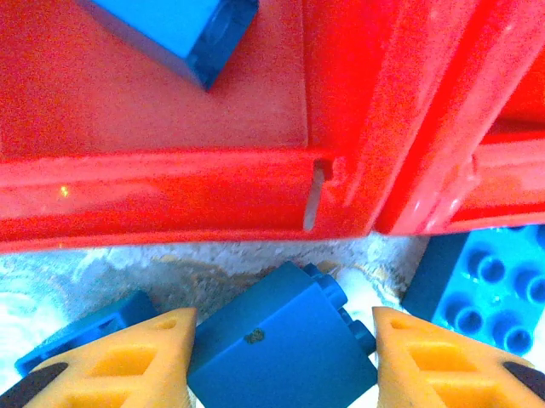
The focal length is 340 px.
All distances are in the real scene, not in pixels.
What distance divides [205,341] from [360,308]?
0.064 metres

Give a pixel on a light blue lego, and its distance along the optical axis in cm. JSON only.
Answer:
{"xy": [485, 289], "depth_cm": 9.8}

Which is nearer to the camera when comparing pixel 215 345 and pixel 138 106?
pixel 215 345

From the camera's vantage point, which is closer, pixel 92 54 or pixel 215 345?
pixel 215 345

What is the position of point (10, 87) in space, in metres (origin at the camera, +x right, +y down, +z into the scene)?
(-0.082, -0.036, 0.102)

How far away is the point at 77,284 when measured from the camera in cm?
11.1

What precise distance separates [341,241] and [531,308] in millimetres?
59

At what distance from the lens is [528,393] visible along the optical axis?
0.053m

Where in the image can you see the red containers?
(170, 191)

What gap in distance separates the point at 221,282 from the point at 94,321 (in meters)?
0.039

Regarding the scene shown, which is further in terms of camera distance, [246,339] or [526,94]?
[526,94]

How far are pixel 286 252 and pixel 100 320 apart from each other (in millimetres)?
59

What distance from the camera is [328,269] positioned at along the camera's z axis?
0.115 meters

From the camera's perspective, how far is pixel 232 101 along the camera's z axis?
106 mm

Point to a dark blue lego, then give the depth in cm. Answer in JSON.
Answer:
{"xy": [281, 340], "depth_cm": 7.9}

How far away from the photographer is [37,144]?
104 mm

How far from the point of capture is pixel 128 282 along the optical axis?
11.2cm

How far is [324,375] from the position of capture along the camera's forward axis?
0.079 m

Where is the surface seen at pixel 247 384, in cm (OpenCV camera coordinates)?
(-0.7, 4.2, 7.7)

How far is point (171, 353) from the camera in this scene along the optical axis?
69mm
